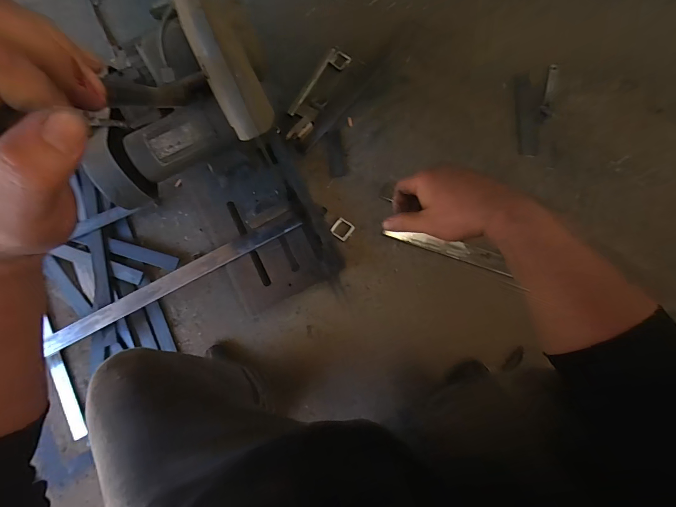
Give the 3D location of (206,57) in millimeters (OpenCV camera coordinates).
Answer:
(-160, -240, 405)

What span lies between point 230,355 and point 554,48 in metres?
1.236

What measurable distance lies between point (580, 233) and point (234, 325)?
0.957 meters

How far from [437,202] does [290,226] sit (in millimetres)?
568

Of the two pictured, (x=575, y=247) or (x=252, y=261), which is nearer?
(x=575, y=247)

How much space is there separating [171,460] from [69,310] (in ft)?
2.572

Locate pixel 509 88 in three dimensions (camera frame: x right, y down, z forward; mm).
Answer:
(489, -470, 945)

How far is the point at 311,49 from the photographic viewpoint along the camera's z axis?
1073 mm

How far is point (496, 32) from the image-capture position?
967 millimetres

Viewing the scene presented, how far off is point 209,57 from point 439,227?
343 mm

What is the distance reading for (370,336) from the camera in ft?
2.834

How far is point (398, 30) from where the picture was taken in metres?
1.035

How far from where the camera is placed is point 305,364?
0.884 m

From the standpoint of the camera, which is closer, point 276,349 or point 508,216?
point 508,216

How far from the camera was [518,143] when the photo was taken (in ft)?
3.011

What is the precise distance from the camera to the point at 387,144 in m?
0.969

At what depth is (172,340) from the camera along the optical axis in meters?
0.909

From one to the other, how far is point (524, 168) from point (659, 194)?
0.285m

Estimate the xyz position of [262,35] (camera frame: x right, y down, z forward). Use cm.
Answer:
(-24.6, -71.3, 108.3)

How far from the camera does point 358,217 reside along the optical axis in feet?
3.101

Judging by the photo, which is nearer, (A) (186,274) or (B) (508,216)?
(B) (508,216)

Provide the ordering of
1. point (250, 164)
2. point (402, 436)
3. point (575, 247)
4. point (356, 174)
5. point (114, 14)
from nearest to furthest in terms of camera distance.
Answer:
point (575, 247) → point (402, 436) → point (250, 164) → point (356, 174) → point (114, 14)

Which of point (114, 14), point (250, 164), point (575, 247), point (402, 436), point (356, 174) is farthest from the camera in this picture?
point (114, 14)
